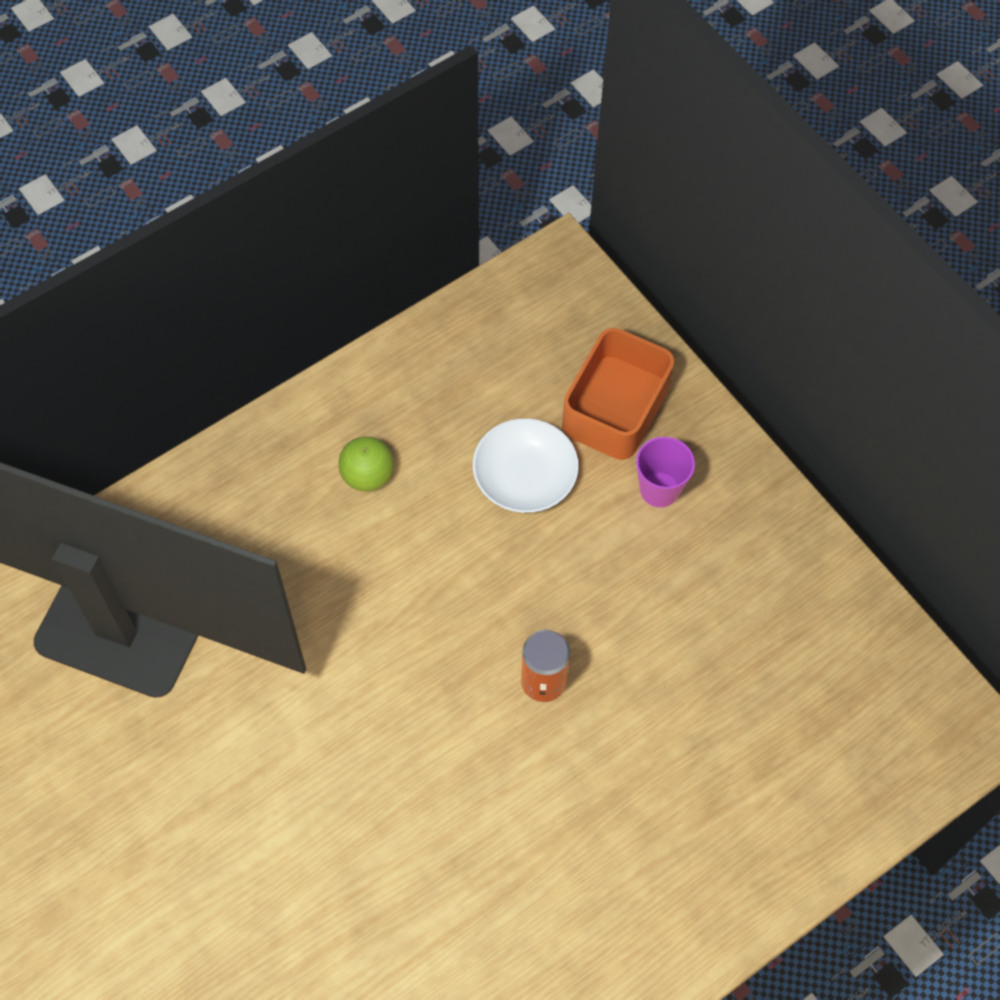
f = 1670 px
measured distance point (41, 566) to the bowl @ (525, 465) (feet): 2.4
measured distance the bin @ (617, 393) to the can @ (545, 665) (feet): 1.7
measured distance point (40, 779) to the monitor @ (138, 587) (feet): 1.1
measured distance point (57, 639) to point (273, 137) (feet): 6.0
